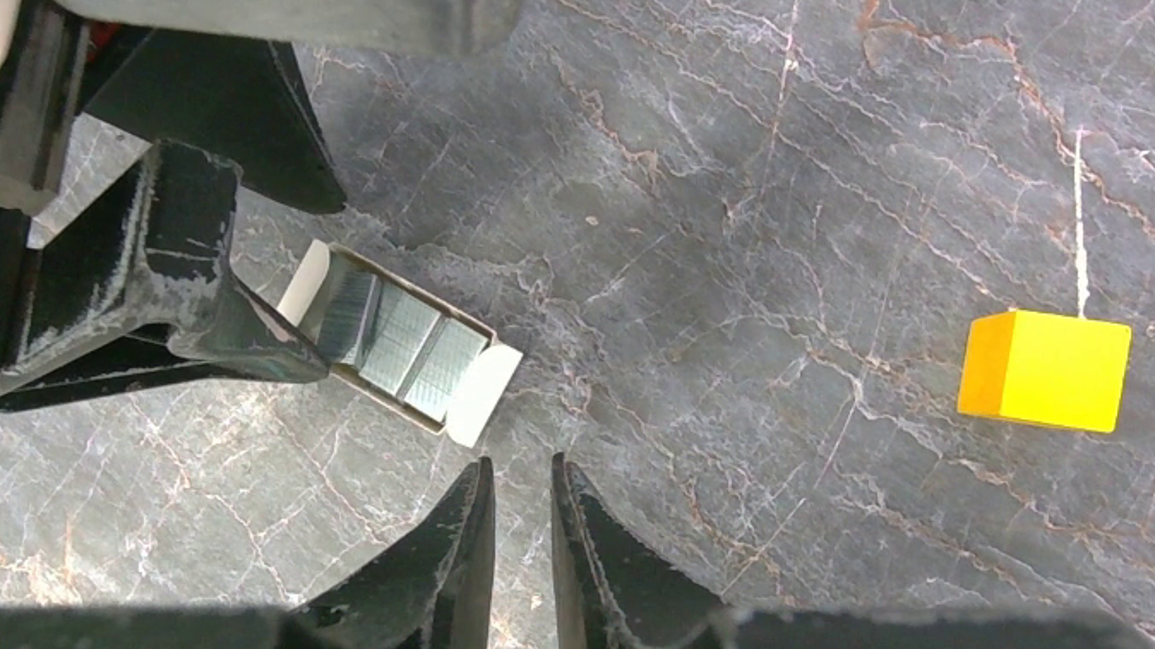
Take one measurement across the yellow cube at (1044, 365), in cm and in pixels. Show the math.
Real size: about 2.6 cm
Edge pixels: (1036, 424), (1052, 314)
Size in the image = sqrt((1052 - 1036)^2 + (424 - 314)^2) = 111 px
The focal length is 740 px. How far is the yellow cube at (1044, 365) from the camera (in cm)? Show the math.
Depth = focal length * real size / size in the image = 740 * 2.6 / 111 = 17.3 cm
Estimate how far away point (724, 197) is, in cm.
20.4
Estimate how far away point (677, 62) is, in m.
0.206
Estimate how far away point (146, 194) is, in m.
0.088
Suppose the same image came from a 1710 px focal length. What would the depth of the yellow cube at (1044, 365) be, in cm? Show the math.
Depth = focal length * real size / size in the image = 1710 * 2.6 / 111 = 40.1 cm
